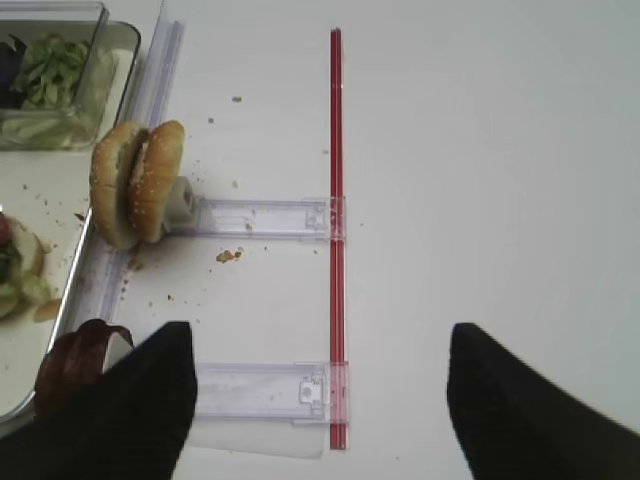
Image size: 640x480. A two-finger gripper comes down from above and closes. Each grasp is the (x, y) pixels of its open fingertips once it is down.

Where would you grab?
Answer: [[79, 207], [198, 142]]

